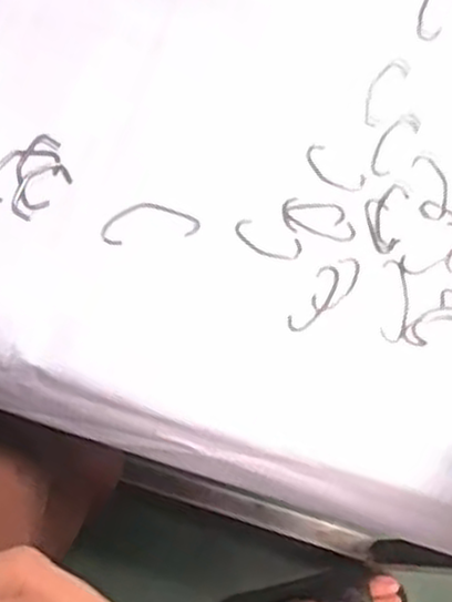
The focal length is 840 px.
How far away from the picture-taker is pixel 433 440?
369mm

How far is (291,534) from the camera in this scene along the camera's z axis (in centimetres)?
101.8

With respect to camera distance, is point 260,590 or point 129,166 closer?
point 129,166

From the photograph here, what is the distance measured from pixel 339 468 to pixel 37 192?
0.188 metres

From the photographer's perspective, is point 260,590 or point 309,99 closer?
point 309,99

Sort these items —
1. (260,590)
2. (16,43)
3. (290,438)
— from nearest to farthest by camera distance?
(290,438)
(16,43)
(260,590)

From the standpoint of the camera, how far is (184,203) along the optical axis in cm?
39.6

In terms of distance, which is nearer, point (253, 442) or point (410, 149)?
point (253, 442)

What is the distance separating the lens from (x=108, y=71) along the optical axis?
0.411m

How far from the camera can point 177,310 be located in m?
0.380

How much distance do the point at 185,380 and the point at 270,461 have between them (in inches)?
2.08

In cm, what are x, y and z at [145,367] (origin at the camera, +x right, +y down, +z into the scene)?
(-3.6, 3.0, 37.4)

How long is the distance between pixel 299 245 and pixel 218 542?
74.9 cm

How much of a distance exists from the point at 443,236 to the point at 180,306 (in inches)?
5.09

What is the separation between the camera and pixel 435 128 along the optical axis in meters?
0.420

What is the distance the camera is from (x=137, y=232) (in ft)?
1.272

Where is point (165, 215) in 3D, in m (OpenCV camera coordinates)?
(-0.028, -0.040, 0.391)

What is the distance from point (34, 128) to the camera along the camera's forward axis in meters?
0.397

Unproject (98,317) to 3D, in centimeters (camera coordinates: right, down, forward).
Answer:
(-5.8, 0.7, 37.3)

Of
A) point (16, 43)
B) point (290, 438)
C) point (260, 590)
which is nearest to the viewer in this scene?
point (290, 438)

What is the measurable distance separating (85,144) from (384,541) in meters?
0.759

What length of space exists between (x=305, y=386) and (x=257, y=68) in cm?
16.1

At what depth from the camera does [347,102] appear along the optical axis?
42.0 centimetres
